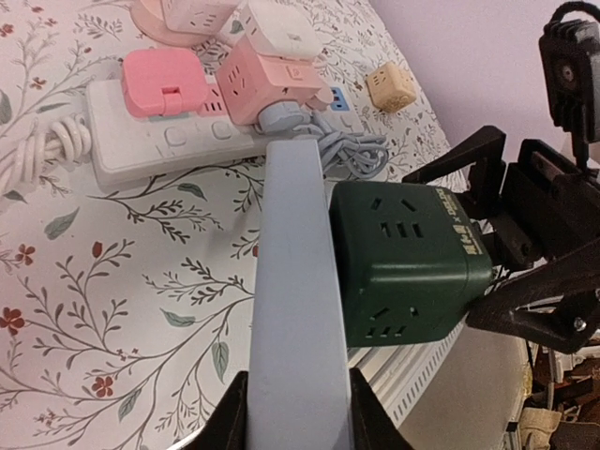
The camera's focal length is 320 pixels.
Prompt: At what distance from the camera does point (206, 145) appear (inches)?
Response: Approx. 9.4 in.

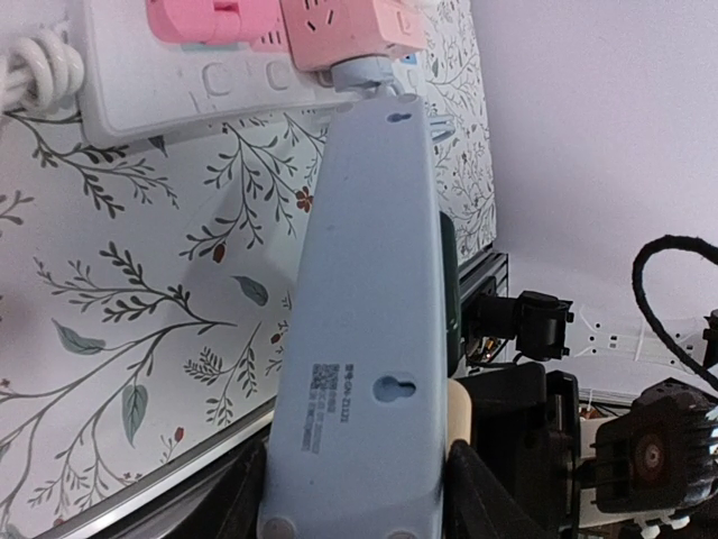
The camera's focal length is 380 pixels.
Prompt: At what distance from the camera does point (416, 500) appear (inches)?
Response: Approx. 2.8 in.

